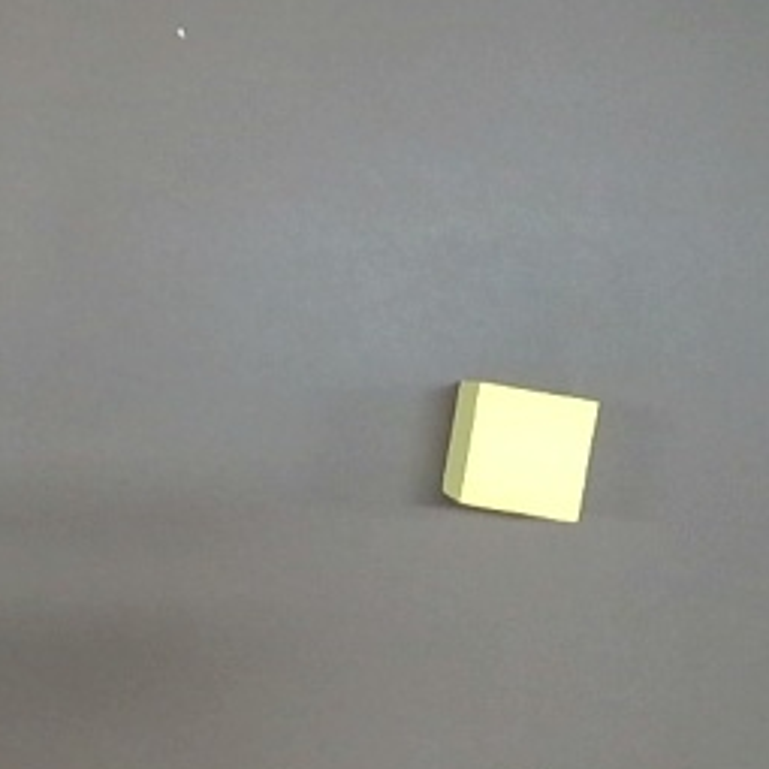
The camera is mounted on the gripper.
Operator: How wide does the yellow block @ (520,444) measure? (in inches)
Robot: 2.6 in
